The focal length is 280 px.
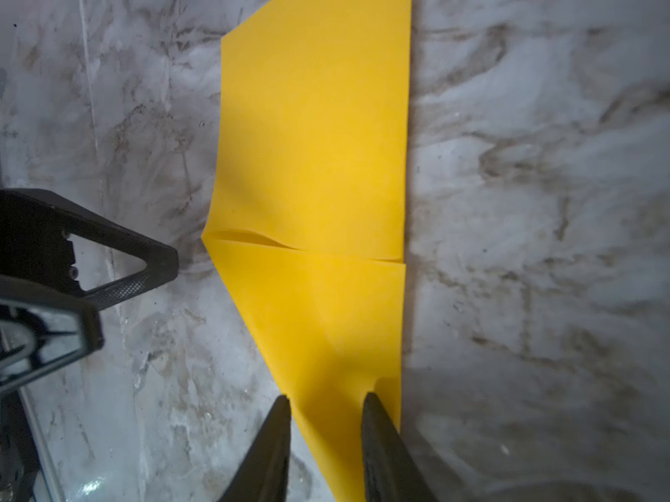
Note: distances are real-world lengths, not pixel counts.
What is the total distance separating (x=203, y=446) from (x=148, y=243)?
9.7 centimetres

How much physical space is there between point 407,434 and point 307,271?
61mm

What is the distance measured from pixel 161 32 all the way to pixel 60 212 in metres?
0.121

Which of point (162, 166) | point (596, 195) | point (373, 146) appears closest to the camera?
point (596, 195)

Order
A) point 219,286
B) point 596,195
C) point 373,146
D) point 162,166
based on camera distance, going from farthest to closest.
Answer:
1. point 162,166
2. point 219,286
3. point 373,146
4. point 596,195

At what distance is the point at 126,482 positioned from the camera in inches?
6.67

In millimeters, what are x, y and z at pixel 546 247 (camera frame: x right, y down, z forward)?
(56, -1, 77)

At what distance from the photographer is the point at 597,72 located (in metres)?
0.073

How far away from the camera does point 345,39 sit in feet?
0.348

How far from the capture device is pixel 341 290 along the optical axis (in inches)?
4.03

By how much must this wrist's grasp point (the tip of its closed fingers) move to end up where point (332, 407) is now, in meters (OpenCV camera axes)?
(0.002, 0.003, 0.008)

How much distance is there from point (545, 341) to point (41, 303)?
0.138 meters

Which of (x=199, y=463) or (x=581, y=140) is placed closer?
(x=581, y=140)

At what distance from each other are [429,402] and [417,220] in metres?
0.054

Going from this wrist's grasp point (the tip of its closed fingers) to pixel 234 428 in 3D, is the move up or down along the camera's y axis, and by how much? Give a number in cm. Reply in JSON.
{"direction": "down", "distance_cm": 2.6}

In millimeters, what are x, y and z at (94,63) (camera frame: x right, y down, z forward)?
(-191, -139, 216)

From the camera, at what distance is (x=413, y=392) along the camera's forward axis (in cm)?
9.1

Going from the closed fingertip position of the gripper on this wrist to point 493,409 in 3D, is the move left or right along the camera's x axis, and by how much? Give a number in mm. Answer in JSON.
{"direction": "right", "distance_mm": 48}

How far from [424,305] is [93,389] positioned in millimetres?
237

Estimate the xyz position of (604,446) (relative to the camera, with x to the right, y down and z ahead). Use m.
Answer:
(0.065, 0.044, 0.070)

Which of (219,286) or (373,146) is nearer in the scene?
(373,146)

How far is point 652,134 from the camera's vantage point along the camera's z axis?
0.068 meters

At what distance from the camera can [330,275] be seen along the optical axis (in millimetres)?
105

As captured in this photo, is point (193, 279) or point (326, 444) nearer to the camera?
point (326, 444)

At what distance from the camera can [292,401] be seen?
0.362ft

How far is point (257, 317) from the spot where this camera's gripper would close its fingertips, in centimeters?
4.6

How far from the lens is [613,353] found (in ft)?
0.229
